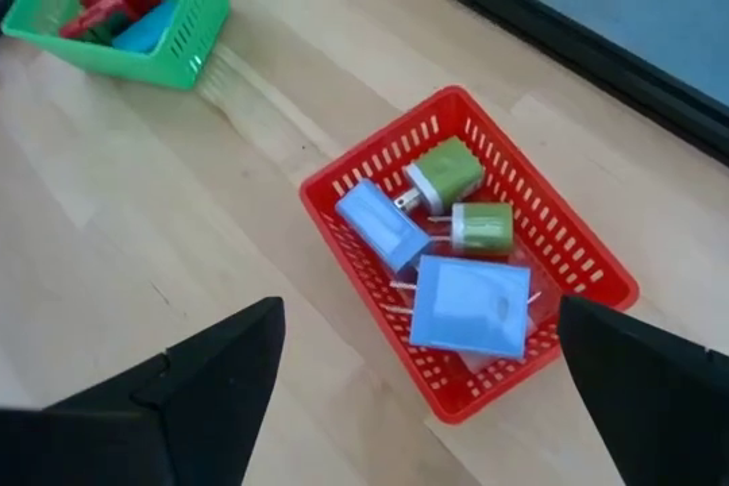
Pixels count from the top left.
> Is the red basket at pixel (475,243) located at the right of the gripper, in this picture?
yes
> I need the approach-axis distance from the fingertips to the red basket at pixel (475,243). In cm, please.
14
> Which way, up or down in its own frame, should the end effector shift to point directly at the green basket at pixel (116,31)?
up
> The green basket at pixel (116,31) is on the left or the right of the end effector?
left
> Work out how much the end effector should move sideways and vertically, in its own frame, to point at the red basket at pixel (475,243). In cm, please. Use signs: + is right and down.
[4, 3]
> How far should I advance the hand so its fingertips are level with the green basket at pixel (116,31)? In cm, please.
32
